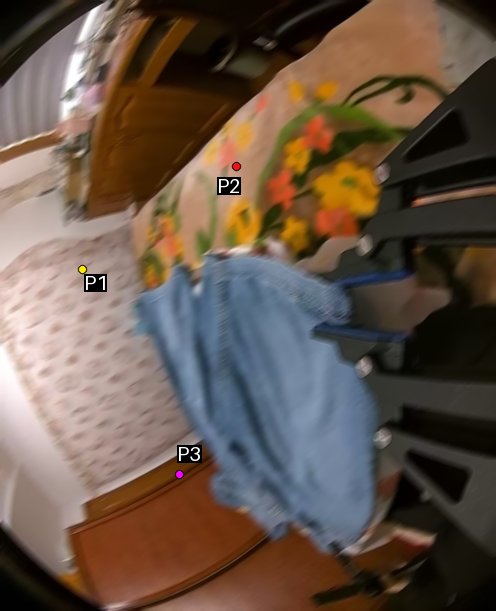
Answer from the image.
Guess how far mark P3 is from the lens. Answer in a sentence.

The estimated depth of mark P3 from the camera is 1.26 metres.

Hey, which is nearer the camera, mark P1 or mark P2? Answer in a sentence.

Mark P1 and mark P2 differ in depth, and the closer of them is mark P2.

